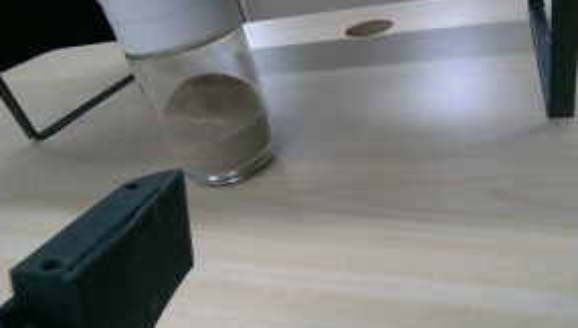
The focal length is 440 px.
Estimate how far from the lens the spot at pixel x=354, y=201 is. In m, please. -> Approximately 0.270m.
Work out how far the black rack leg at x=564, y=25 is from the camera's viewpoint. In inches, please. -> Approximately 9.8in.
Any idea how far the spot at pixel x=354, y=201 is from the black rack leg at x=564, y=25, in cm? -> Approximately 16.9cm.
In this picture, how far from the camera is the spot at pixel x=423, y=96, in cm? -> Approximately 36.4cm.
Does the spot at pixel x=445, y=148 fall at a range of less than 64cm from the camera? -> Yes.
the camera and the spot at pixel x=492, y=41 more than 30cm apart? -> Yes.
